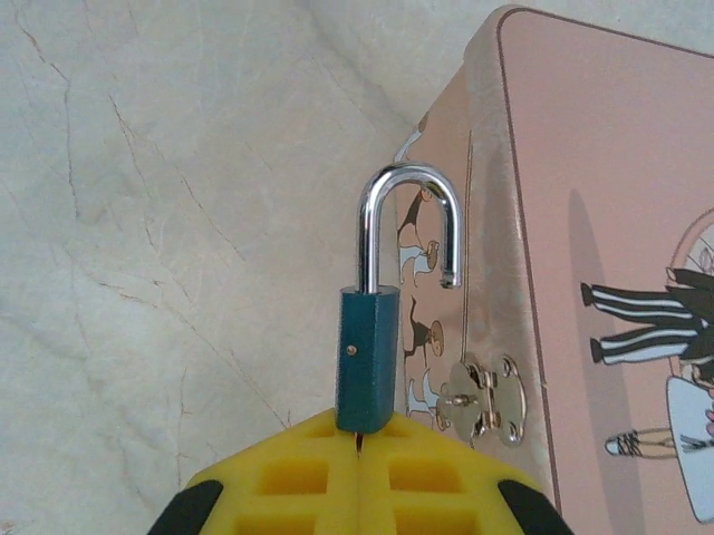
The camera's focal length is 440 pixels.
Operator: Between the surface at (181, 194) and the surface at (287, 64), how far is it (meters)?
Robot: Around 0.084 meters, point to point.
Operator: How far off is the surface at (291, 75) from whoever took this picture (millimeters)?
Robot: 208 millimeters from the camera.
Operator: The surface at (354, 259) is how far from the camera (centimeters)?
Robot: Around 19.4 centimeters.
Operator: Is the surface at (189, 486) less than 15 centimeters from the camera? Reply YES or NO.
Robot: YES
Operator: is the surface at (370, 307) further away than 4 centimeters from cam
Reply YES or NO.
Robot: YES
